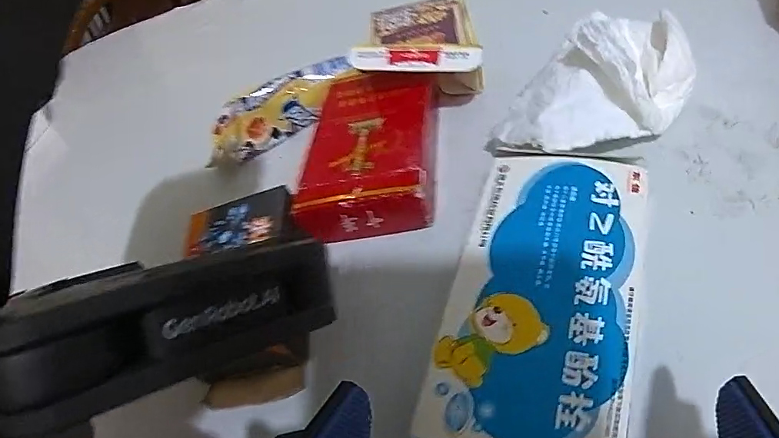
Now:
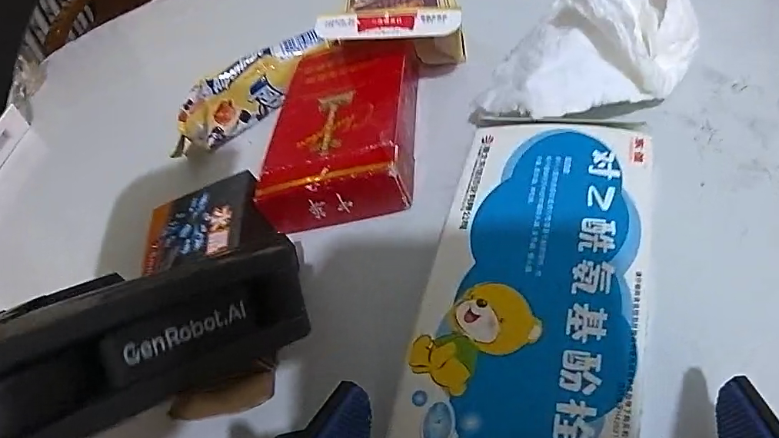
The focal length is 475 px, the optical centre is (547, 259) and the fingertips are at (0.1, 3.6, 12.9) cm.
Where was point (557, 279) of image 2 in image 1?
[562, 291]
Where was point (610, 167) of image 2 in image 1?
[611, 197]
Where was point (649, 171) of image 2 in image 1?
[644, 200]
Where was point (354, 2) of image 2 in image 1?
[378, 31]
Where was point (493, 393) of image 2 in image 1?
[505, 385]
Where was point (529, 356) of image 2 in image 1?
[537, 355]
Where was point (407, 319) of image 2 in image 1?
[432, 321]
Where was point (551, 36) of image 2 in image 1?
[562, 75]
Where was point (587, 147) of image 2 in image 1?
[591, 179]
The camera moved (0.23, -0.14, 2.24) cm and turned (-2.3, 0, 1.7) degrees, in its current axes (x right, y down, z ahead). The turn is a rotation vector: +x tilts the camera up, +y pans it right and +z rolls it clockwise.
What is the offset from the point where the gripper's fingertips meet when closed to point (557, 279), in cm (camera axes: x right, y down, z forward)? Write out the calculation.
In image 1: (562, 291)
Lens distortion: small
With the camera's turn undone = (562, 291) rotated by (2.3, 0, -1.7) degrees = (563, 271)
Shift in y = 271 - 279 = -8 px, too small to triangulate
Depth by eye ≈ 12.4 cm
Right of the camera = (x - centre x) × depth / focal length = (557 - 547) × 12.4 / 475 = 0.3 cm
Down from the camera = (y - centre y) × depth / focal length = (279 - 259) × 12.4 / 475 = 0.5 cm
Offset = (right, down, depth) - fingertips = (0.3, 0.5, 12.4) - (0.1, 3.6, 12.9) = (0.2, -3.1, -0.5) cm
Between the fingers? no
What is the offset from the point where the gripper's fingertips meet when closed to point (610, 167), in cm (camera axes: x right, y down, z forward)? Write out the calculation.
In image 1: (611, 197)
Lens distortion: small
With the camera's turn undone = (611, 197) rotated by (2.3, 0, -1.7) degrees = (609, 176)
Shift in y = 176 - 167 = 9 px, too small to triangulate
Depth by eye ≈ 14.1 cm
Right of the camera = (x - centre x) × depth / focal length = (610 - 547) × 14.1 / 475 = 1.9 cm
Down from the camera = (y - centre y) × depth / focal length = (167 - 259) × 14.1 / 475 = -2.7 cm
Offset = (right, down, depth) - fingertips = (1.9, -2.7, 14.1) - (0.1, 3.6, 12.9) = (1.8, -6.3, 1.2) cm
Between the fingers? no
